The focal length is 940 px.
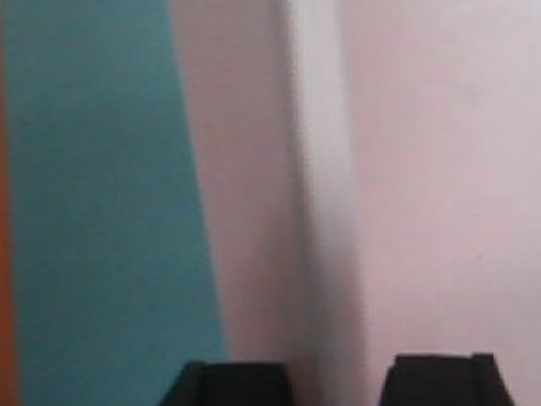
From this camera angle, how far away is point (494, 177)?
0.202 metres

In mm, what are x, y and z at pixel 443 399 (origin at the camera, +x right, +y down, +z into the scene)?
(18, 20, 97)

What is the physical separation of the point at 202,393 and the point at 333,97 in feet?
0.117

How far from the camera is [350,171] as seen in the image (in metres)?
0.102

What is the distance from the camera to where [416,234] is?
0.192 m

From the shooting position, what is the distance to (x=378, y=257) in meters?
0.188

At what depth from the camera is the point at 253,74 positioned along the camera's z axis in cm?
11.7

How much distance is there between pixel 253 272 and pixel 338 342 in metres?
0.039

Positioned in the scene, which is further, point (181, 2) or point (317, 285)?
point (181, 2)

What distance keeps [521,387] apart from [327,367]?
0.392 feet

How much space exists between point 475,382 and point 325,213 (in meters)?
0.024

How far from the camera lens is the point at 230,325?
0.163 m

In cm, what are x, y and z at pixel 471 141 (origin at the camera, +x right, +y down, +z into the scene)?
(4.3, -1.3, 19.8)

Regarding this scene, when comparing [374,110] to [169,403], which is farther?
[374,110]

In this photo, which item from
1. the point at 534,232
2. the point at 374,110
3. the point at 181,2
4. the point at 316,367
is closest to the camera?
the point at 316,367

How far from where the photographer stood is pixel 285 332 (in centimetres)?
11.9

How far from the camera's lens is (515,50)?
0.200 m
